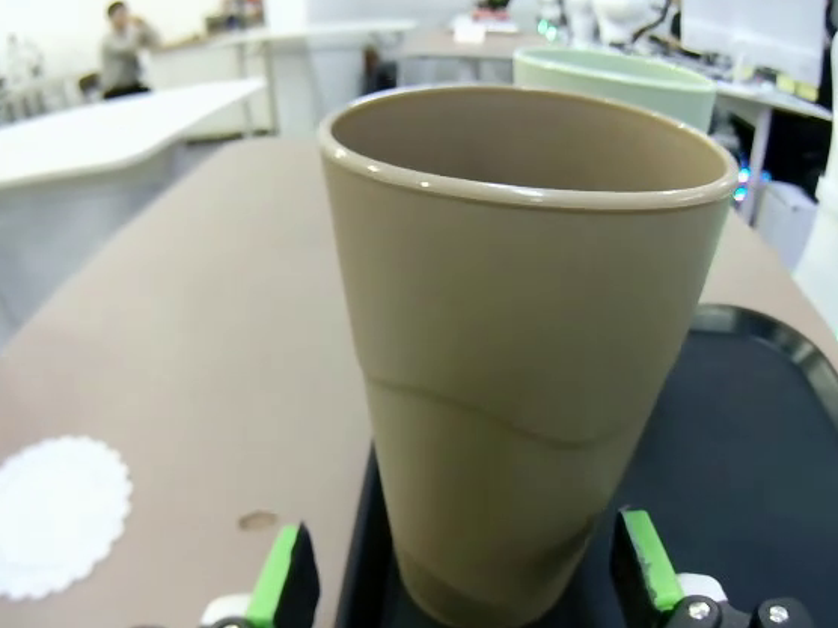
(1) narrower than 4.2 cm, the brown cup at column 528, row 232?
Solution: no
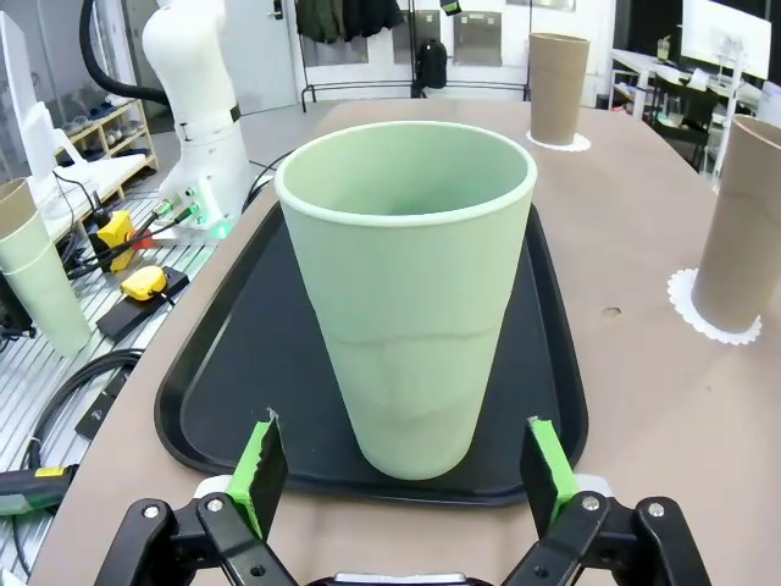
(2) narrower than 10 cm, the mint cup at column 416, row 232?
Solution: yes
